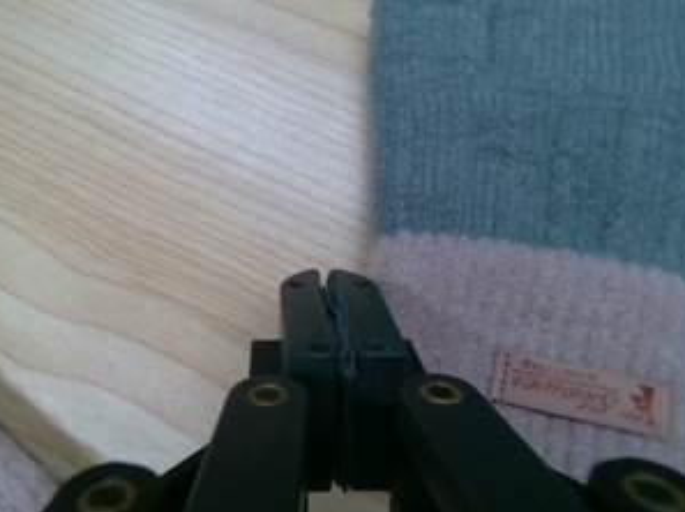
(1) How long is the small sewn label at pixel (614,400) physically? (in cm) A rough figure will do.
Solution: 3 centimeters
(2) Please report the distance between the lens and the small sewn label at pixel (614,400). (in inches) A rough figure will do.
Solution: 4 inches
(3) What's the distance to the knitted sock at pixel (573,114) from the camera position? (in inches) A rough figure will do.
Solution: 4 inches
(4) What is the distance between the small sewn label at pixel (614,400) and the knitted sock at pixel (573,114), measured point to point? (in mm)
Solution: 58 millimeters
